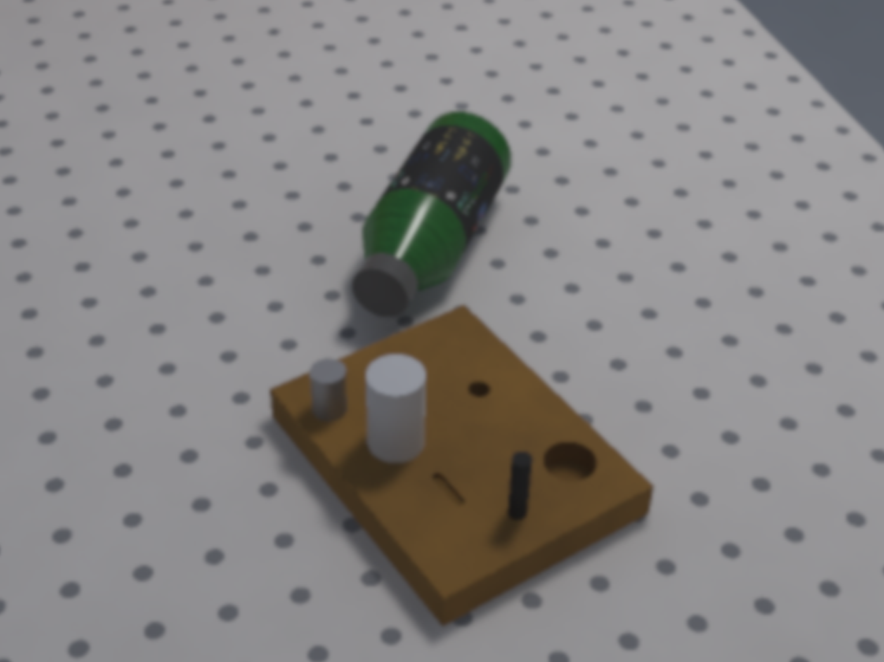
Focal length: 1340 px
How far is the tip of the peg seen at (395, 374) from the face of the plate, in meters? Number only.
0.041
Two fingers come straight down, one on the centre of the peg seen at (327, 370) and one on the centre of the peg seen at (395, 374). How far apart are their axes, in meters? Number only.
0.037
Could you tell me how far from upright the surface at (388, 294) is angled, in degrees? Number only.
1
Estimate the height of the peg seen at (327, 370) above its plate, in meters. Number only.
0.024
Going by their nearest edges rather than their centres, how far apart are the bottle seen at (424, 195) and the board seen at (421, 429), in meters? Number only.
0.011
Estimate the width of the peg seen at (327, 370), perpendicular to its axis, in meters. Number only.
0.016
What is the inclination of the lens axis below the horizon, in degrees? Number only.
42
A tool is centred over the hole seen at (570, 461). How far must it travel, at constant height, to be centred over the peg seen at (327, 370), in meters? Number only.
0.112
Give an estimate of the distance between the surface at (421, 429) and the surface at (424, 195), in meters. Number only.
0.147
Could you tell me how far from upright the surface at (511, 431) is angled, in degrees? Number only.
90
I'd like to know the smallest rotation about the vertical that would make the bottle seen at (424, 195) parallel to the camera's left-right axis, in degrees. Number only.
70
